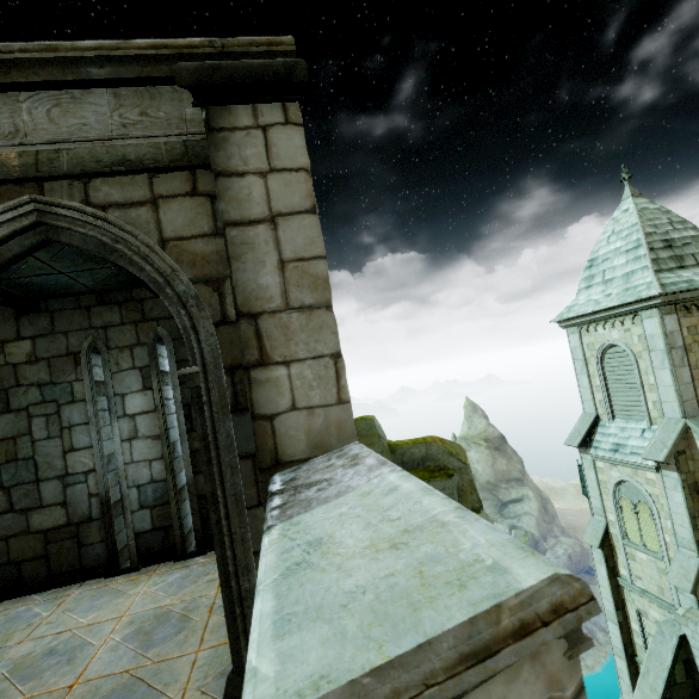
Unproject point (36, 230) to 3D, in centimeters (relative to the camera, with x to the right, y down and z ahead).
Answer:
(-242, -91, 291)

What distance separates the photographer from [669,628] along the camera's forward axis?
1413cm

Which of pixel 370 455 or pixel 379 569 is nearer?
pixel 379 569

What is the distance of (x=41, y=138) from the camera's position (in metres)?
3.05

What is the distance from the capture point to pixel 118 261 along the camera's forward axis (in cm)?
300

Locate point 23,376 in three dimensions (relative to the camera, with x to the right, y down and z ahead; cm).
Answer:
(-490, 41, 558)

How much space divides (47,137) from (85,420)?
4111 mm

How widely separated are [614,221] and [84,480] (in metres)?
22.5

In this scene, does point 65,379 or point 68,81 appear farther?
point 65,379

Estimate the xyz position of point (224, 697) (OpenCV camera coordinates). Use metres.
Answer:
(-0.93, 2.59, 2.73)

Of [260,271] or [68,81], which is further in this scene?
[68,81]

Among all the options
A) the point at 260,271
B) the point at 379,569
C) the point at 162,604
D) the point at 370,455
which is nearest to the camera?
the point at 379,569

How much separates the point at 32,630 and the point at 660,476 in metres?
19.6

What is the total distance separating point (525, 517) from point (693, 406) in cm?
5969

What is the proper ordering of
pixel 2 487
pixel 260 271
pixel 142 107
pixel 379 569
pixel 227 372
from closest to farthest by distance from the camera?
pixel 379 569 < pixel 260 271 < pixel 227 372 < pixel 142 107 < pixel 2 487

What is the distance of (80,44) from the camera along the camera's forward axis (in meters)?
3.07

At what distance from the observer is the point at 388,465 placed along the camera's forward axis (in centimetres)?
184

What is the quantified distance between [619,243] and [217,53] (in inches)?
778

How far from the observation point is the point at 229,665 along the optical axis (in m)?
3.17

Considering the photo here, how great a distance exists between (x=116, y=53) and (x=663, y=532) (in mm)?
21555

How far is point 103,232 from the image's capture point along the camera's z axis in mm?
2910

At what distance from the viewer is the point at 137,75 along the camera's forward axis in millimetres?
3179

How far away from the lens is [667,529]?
15.4 m
